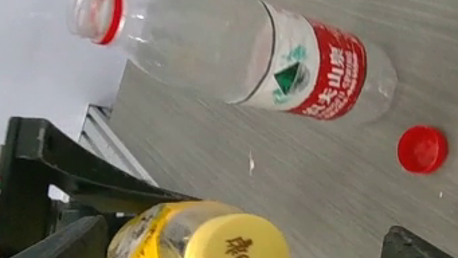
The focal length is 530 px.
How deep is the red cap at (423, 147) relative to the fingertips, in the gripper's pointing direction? About 15.6 cm.
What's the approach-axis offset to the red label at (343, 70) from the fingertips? About 17.8 cm.
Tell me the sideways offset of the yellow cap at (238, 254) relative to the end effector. 0.1 cm left.
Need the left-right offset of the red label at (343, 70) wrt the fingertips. 6.0 cm right.
